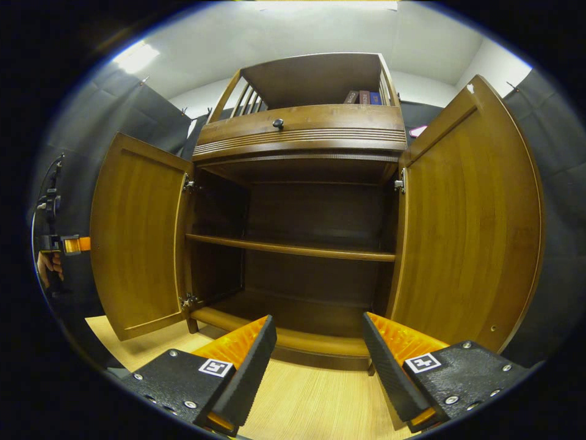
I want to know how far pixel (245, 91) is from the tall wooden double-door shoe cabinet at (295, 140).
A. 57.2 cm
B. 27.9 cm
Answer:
A
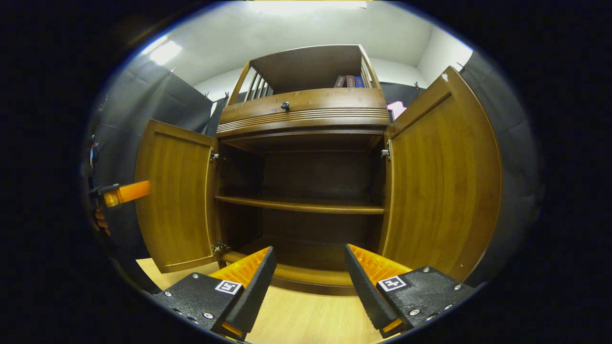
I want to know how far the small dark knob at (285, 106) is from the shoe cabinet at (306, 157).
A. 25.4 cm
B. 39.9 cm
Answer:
B
